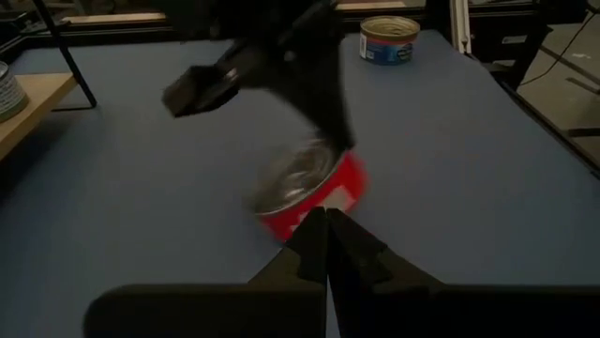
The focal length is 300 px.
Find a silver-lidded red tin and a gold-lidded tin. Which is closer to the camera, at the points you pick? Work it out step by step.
Silver-lidded red tin: at (315, 177), depth: about 19.3 cm
Gold-lidded tin: at (388, 32), depth: about 42.2 cm
Depths: 19.3 < 42.2
Closer to the camera: silver-lidded red tin
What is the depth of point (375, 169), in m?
0.283
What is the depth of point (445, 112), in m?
0.347
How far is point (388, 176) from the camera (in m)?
0.276
